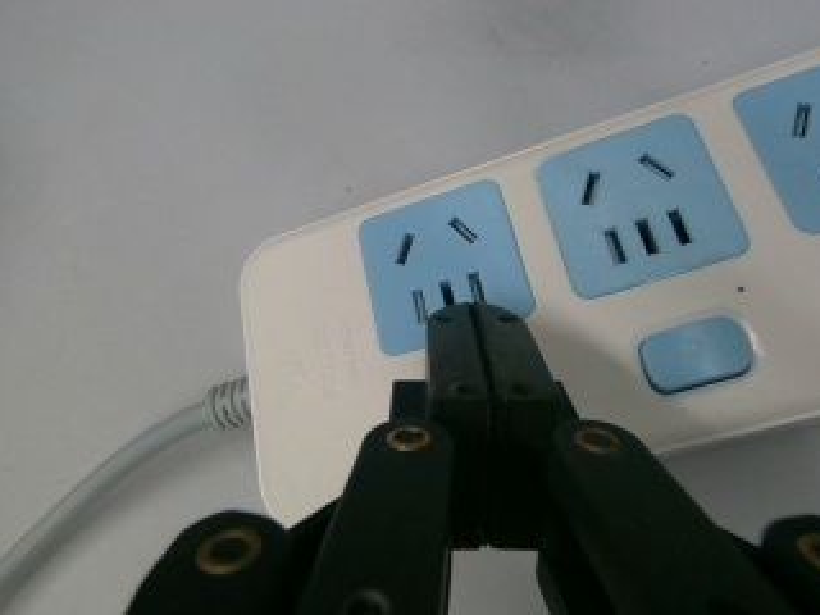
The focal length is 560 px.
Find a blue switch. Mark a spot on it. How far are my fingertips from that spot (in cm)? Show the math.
Where the fingertips would meet: pixel (458, 339), depth: about 11.2 cm
Blue switch: pixel (695, 354), depth: about 10.1 cm
Forward = object depth - fingertip depth = 10.1 - 11.2 = -1.1 cm
Right of the fingertips: about 4.3 cm
Down from the fingertips: about 0.2 cm
Distance = sqrt(forward^2 + right^2 + down^2) = sqrt((-1.1)^2 + 4.3^2 + 0.2^2) = 4.4 cm
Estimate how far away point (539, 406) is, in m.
0.072
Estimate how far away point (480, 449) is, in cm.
7.4
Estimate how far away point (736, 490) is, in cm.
11.8
